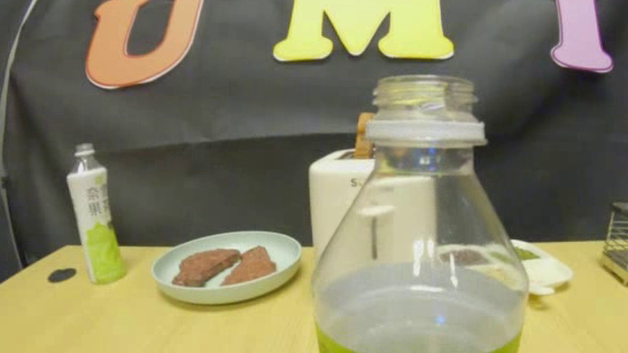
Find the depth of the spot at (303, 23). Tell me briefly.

The spot at (303, 23) appears at a camera distance of 63.3 centimeters.

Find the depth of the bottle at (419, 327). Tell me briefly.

The bottle at (419, 327) appears at a camera distance of 7.6 centimeters.

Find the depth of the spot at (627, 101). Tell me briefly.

The spot at (627, 101) appears at a camera distance of 55.3 centimeters.

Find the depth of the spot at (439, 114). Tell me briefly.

The spot at (439, 114) appears at a camera distance of 9.0 centimeters.

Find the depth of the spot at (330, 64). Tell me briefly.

The spot at (330, 64) appears at a camera distance of 62.8 centimeters.

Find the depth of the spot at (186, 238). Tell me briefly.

The spot at (186, 238) appears at a camera distance of 66.9 centimeters.

